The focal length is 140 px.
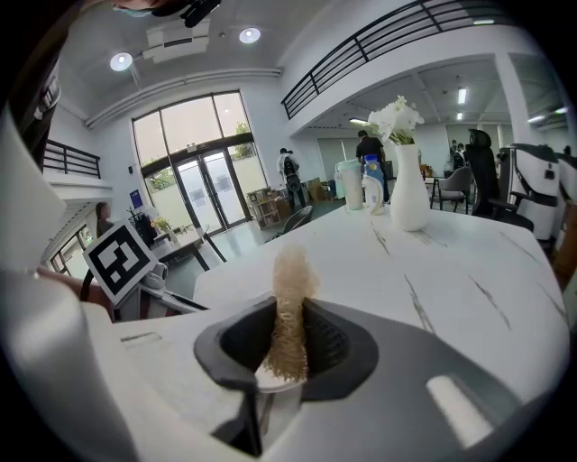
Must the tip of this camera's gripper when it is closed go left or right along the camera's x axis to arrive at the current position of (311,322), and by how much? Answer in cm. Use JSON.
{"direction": "right", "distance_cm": 2.2}

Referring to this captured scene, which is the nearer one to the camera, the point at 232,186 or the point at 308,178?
the point at 232,186

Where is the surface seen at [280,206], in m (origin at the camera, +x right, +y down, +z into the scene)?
(-0.239, -0.652, 3.610)

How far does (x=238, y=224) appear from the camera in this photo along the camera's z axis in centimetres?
415.8

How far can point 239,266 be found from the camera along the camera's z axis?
0.352 meters

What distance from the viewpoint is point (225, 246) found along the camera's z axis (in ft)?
9.380

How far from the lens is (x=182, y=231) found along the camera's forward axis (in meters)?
2.766

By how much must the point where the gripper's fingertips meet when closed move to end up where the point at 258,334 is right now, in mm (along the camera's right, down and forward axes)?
(-14, 16, -30)

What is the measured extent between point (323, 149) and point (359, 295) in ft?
18.469

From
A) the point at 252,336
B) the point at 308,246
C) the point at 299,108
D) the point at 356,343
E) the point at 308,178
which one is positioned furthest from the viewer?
the point at 308,178

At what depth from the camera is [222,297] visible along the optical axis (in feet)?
0.825

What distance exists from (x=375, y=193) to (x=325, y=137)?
18.403ft

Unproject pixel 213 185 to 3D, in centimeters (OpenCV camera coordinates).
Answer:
(-225.4, -132.7, 359.5)

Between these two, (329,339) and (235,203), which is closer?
(329,339)

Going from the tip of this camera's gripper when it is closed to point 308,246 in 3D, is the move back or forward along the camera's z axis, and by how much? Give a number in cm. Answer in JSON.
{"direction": "forward", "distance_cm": 24.9}

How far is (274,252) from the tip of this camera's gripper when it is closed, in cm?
27.3

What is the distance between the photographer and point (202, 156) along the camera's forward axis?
3.287 meters

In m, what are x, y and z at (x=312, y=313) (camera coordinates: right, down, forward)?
(0.015, 0.053, 0.079)

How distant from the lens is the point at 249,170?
4.011m

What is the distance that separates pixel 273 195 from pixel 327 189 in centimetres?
228.7

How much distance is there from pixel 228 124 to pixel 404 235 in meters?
5.030

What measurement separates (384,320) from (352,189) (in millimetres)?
509

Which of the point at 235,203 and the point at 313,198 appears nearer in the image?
the point at 235,203

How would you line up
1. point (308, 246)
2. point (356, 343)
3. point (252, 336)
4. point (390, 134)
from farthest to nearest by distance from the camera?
point (308, 246)
point (390, 134)
point (252, 336)
point (356, 343)

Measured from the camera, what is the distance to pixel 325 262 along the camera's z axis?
0.277 metres

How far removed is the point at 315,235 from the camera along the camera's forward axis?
407mm

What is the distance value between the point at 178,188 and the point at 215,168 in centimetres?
124.6
